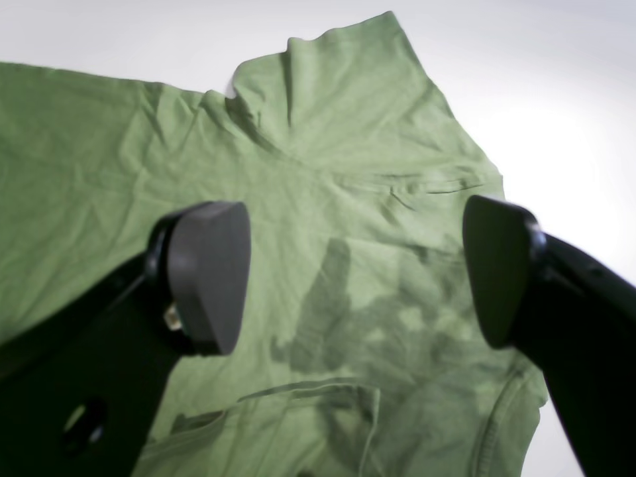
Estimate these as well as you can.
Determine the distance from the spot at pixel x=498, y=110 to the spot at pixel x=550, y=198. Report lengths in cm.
Estimated: 9.5 centimetres.
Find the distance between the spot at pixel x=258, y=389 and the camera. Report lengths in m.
Its depth is about 0.268 metres.
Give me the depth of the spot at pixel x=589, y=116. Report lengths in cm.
About 32.1 centimetres from the camera.
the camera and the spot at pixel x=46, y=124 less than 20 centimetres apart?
No
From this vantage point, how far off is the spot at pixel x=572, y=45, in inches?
The spot at pixel x=572, y=45 sits about 13.7 inches away.
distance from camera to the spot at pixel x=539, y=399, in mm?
Looks like 249 millimetres.
